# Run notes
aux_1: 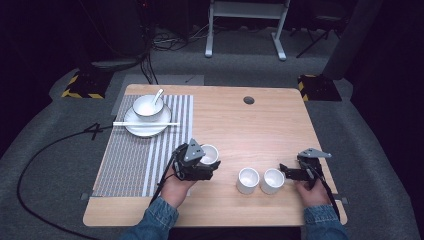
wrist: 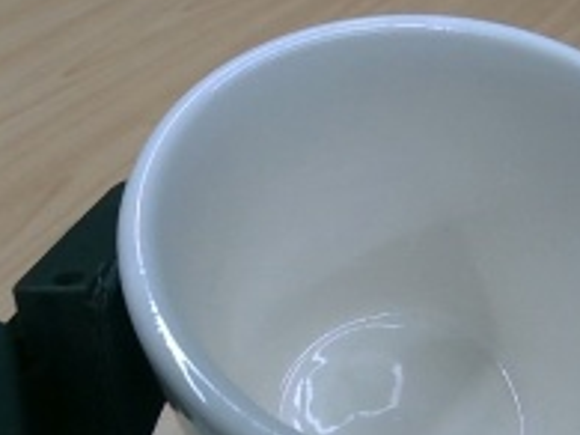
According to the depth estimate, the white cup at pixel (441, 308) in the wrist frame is 13 centimeters from the camera.
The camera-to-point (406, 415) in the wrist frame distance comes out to 12 centimeters.
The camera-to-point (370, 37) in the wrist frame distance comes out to 10 centimeters.
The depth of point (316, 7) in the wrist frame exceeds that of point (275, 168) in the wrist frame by 26 centimeters.
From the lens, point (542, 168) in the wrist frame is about 10 centimeters away.
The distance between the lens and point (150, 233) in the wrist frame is 8 centimeters.
